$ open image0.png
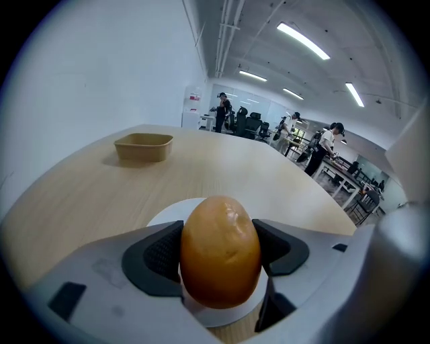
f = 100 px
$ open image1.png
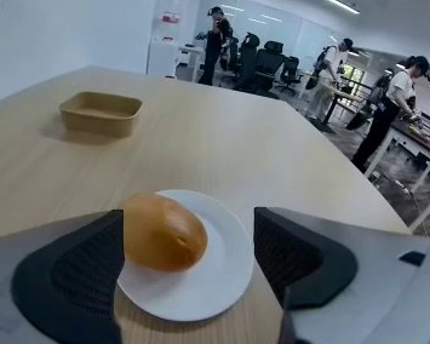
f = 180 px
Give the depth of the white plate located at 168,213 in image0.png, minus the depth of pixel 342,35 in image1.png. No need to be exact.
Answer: -142 in
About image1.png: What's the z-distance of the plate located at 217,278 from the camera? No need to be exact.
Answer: 7 in
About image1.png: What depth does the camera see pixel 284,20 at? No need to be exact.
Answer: 139 in
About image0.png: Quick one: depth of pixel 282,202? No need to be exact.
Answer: 8 in
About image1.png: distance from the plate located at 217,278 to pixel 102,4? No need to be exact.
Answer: 41 in
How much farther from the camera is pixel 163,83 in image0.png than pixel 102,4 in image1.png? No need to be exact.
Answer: 8 in
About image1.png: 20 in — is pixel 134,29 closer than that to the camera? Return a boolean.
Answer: False
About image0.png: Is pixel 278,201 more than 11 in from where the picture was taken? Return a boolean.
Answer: False
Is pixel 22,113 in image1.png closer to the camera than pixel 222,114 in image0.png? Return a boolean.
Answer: True
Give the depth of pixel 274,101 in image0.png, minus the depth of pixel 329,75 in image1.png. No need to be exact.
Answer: 42 in
